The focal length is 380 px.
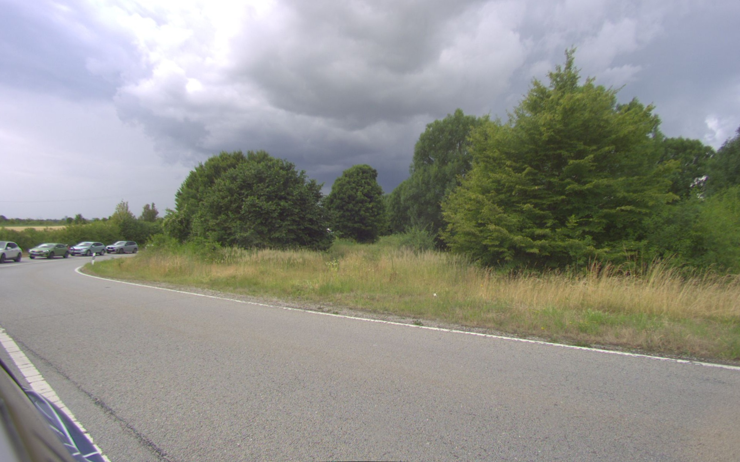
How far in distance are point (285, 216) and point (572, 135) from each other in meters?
16.4

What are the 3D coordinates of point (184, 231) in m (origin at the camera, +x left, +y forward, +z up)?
(13.70, 29.34, -0.11)

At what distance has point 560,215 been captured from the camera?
39.6 feet

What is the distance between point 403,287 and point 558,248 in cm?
480

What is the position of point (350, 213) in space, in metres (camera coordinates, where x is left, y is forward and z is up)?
(1.77, 47.94, 1.91)

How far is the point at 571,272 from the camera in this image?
10.3m

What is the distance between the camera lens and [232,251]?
2136 centimetres

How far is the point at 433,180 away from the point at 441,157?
1509 millimetres

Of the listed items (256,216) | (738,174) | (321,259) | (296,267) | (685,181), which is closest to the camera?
(296,267)

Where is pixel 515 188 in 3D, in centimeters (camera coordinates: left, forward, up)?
(-500, 1273, 134)

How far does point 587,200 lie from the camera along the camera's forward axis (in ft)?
37.7

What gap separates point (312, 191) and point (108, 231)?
49.9 m

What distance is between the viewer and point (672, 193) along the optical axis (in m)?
10.3

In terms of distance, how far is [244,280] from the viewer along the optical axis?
11989 mm

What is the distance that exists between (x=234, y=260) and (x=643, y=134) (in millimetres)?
17888

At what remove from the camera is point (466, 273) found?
470 inches

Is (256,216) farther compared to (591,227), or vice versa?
(256,216)

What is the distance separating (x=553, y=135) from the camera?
1073 centimetres

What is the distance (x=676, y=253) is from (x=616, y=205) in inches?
94.0

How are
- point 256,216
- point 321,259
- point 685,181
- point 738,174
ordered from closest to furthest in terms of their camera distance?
point 321,259 < point 256,216 < point 738,174 < point 685,181

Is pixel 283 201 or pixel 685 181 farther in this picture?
pixel 685 181

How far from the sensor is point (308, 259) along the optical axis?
18924 mm

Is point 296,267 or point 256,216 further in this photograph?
point 256,216
